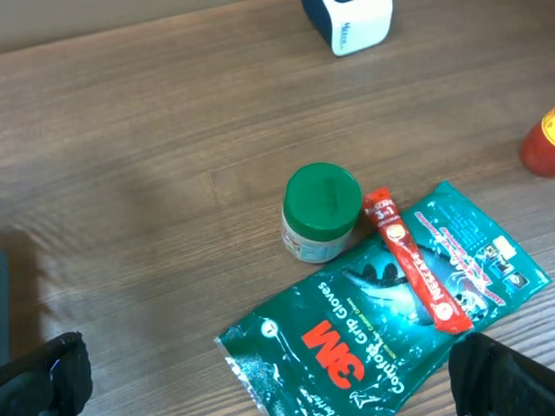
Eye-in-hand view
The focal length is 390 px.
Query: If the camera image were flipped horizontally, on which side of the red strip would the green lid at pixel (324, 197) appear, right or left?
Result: right
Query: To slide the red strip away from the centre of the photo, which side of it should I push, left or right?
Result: left
